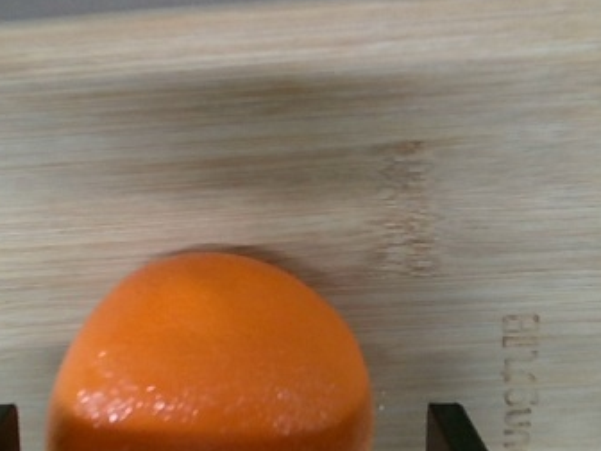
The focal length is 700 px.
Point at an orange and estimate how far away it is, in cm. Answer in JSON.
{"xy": [210, 410], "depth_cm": 13.3}
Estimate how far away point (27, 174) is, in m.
0.175
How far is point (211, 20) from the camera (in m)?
0.164
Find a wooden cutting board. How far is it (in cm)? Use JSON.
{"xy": [228, 187], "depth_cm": 17.4}
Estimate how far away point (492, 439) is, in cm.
19.4
